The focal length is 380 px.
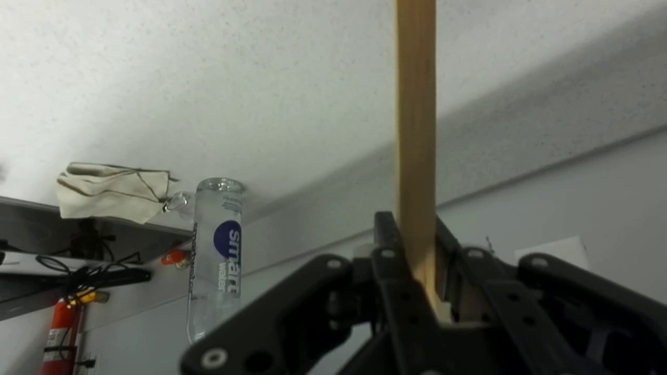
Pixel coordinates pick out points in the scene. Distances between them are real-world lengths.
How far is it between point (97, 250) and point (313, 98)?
2.377 ft

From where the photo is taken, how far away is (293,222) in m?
0.694

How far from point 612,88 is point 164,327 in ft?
3.354

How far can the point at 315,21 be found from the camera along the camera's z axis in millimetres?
352

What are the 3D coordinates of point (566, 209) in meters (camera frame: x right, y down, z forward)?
(0.250, 0.023, 0.413)

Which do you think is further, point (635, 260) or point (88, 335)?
point (88, 335)

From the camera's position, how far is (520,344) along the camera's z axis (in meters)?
0.079

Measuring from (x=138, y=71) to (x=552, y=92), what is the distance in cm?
45.4

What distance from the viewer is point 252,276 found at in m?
0.742

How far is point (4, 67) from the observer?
373 millimetres

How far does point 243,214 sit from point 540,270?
0.677 metres

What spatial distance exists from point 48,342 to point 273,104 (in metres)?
1.358

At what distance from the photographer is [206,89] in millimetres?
423

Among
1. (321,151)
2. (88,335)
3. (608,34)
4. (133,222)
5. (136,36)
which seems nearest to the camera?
(136,36)

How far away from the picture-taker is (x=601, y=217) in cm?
39.1

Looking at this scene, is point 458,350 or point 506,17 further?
point 506,17

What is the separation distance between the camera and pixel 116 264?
0.989 metres

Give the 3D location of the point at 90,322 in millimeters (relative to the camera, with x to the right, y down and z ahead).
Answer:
(-835, 458, 1306)

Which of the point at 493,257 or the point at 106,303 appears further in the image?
the point at 106,303

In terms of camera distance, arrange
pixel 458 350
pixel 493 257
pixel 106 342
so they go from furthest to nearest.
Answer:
pixel 106 342
pixel 493 257
pixel 458 350

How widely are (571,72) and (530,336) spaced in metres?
0.443

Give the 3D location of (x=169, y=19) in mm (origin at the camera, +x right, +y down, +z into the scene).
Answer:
(-146, -149, 337)

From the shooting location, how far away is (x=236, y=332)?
0.091 meters
